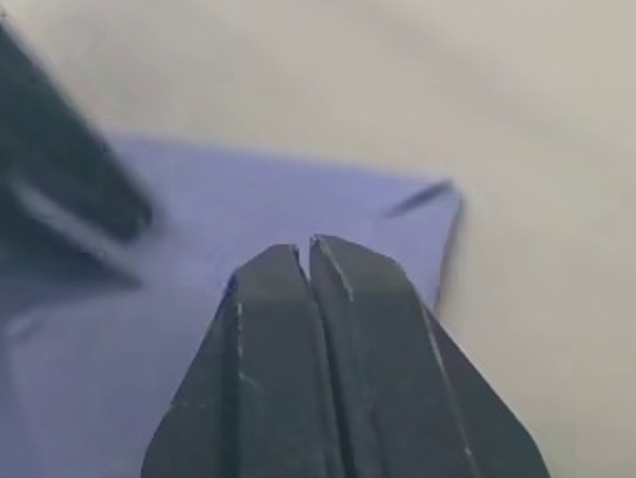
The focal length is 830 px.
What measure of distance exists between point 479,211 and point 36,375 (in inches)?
2.53

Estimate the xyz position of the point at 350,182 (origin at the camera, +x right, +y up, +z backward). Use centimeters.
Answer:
(0.4, 0.8, -11.4)

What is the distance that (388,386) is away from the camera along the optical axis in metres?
0.064

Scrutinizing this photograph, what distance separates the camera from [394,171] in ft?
0.398

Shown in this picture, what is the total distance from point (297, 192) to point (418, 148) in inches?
0.95

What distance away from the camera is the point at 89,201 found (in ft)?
0.369

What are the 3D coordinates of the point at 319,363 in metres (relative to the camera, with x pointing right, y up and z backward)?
(0.000, -0.010, -0.066)

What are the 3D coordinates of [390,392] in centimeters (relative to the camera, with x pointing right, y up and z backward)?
(0.5, -1.2, -6.4)

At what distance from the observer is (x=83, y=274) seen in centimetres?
12.0

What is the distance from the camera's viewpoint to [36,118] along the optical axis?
0.358 ft

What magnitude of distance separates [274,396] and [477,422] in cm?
1.5

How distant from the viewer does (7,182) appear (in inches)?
4.31

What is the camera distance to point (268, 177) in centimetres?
12.0

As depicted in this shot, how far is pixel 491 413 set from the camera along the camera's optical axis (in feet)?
0.216

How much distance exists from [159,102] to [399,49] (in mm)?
42

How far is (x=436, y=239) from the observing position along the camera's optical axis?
0.108 metres

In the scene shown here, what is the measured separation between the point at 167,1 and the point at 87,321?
75 mm

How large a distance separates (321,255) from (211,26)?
8.2cm
